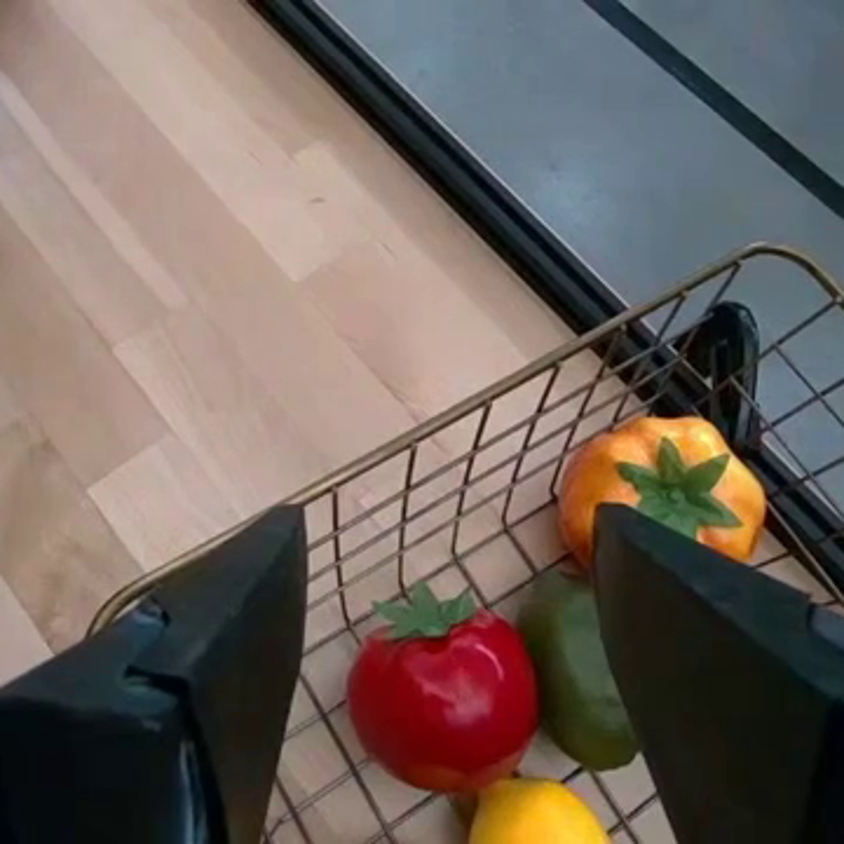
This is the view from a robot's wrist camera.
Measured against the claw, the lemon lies right.
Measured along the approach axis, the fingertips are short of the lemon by 11.7 cm.
